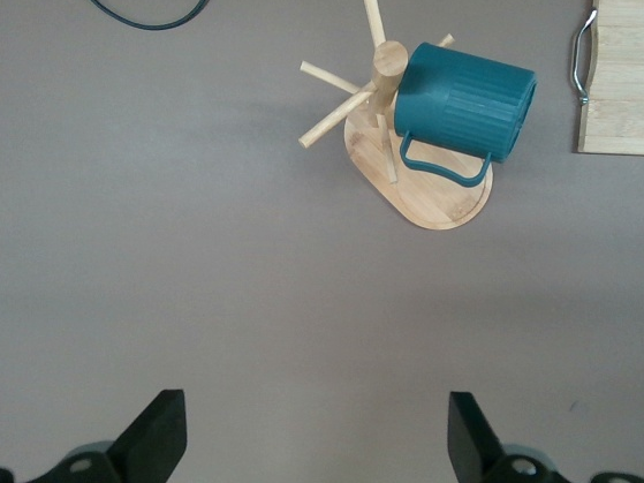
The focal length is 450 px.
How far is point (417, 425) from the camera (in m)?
0.658
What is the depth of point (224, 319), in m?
0.645
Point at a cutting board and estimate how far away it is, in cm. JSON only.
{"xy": [631, 114], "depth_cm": 57.1}
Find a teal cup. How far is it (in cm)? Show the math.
Location: (462, 103)
Edge pixels: (397, 95), (517, 135)
Size in the image = sqrt((517 - 397)^2 + (135 - 95)^2) = 126 px
True size: about 10.1 cm
Distance from the camera = focal length * true size / size in the image = 450 * 10.1 / 126 = 36.1 cm
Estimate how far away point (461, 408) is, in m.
0.136
